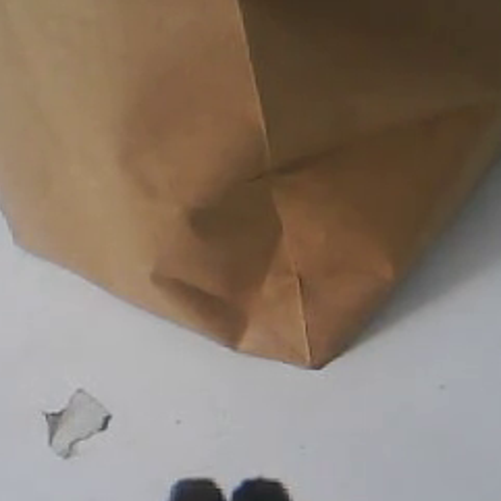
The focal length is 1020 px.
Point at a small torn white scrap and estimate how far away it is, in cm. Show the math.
Location: (84, 416)
Endpoints: (49, 442), (98, 403)
Size in the image = √((98 − 49)² + (442 − 403)²) = 63 px
True size ≈ 1.9 cm
Depth = focal length × true size ÷ size in the image = 1020 × 1.9 ÷ 63 = 30.8 cm
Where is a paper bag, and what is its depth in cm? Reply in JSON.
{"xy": [238, 59], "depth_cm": 22.8}
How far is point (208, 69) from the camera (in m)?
0.233
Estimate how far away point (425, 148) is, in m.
0.307
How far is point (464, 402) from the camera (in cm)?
29.1
